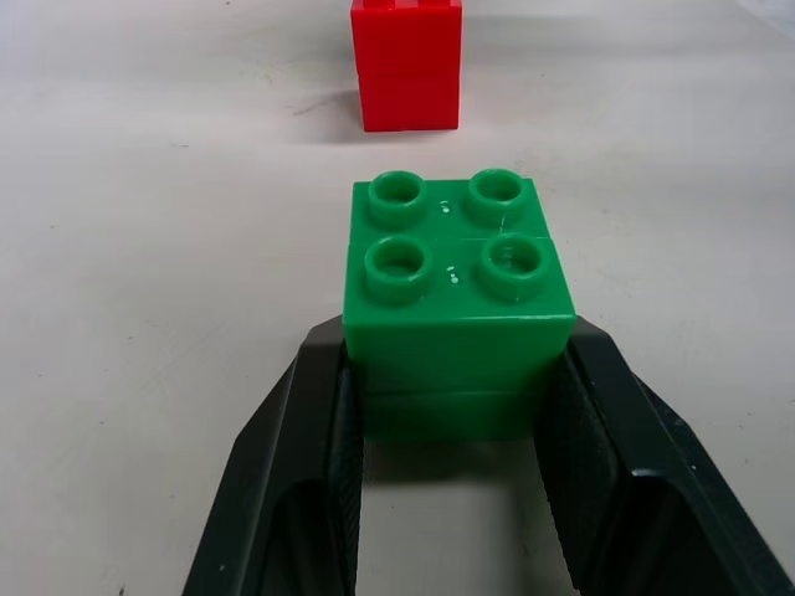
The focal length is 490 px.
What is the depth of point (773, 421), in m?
0.09
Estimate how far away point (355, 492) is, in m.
0.08
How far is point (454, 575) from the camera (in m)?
0.07
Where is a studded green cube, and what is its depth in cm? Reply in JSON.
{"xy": [460, 311], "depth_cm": 7.0}
